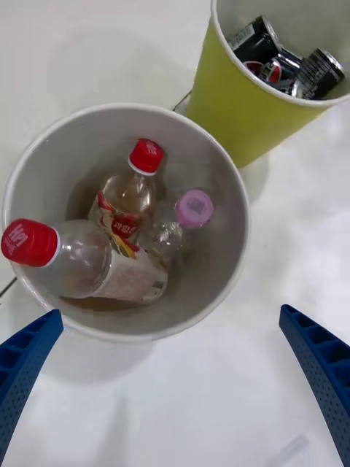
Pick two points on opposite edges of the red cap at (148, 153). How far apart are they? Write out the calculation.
Physical size: about 3.4 cm
Edge pixels: (139, 170), (154, 143)
Apparent size = sqrt((154 - 139)^2 + (170 - 143)^2) = 31 px
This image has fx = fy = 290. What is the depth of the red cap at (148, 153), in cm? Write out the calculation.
Depth = focal length * physical size / apparent size = 290 * 3.4 / 31 = 31.8 cm
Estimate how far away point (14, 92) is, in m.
0.46
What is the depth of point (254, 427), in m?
0.45
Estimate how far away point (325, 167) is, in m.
0.57
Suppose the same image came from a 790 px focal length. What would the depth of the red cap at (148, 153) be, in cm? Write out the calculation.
Depth = focal length * physical size / apparent size = 790 * 3.4 / 31 = 86.6 cm
